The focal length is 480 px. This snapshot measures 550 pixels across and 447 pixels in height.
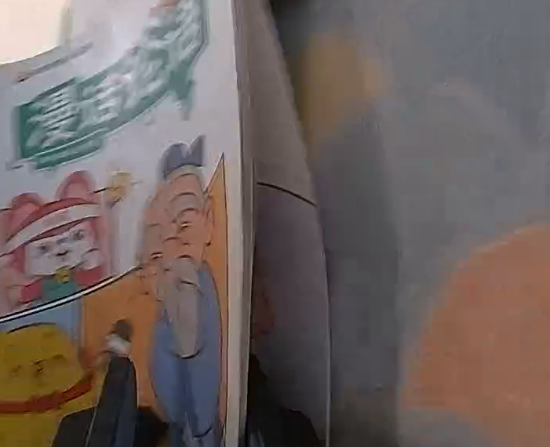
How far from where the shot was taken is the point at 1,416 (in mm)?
125

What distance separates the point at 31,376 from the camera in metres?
0.13

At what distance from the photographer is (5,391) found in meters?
0.13

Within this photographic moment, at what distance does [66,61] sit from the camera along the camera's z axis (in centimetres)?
17.2

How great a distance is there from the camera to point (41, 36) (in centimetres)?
160.9
